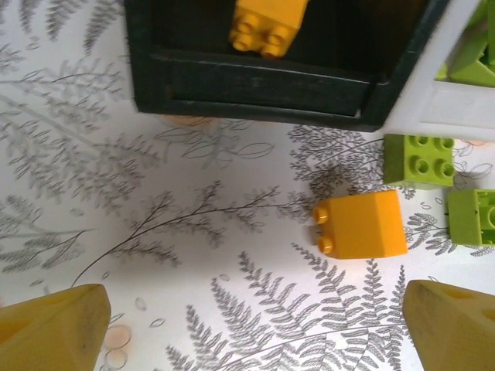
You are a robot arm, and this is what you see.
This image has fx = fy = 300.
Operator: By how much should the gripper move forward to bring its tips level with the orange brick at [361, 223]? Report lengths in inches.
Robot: 2.2
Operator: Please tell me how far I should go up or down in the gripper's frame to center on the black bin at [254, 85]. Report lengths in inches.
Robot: up 2.1
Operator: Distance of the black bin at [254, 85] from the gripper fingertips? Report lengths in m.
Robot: 0.087
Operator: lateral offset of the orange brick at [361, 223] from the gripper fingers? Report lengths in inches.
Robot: right 2.1
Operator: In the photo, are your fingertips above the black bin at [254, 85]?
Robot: no
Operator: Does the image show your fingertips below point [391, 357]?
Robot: no
